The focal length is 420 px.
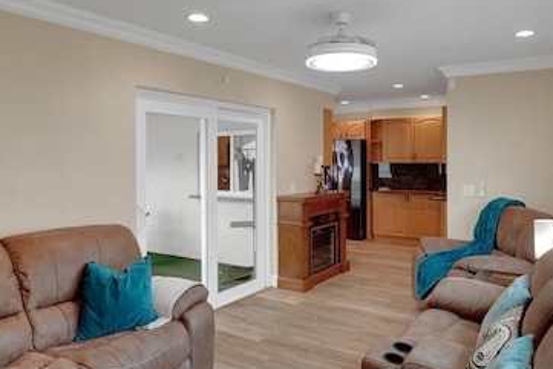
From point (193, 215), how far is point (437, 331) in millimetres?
2619

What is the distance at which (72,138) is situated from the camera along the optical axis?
313cm

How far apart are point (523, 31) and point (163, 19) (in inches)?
111

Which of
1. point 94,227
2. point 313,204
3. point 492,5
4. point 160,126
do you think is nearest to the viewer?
point 492,5

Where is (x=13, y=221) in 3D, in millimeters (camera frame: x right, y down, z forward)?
(-1635, 214, 2850)

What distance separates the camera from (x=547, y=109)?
3.97m

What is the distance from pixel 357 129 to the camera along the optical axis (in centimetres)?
781

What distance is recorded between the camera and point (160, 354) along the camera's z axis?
248 centimetres

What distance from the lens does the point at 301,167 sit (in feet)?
17.9

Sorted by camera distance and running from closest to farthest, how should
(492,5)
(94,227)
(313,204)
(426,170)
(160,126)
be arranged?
1. (492,5)
2. (94,227)
3. (160,126)
4. (313,204)
5. (426,170)

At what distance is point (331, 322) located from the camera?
13.2 feet

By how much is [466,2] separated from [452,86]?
2.09 metres

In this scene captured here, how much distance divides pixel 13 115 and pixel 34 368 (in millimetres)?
1519

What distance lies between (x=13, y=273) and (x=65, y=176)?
750 mm

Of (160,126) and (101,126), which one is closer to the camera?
(101,126)

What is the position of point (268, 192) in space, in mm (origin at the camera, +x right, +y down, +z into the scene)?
(-67, 74, 5089)

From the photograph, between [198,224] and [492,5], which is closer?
[492,5]

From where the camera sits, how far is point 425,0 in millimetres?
2543

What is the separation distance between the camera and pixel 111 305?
105 inches

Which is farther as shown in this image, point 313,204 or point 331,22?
point 313,204

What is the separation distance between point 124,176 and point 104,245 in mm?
675

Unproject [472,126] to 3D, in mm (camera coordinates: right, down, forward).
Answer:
(2173, -646, 4405)

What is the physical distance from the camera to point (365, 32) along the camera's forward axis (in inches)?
129
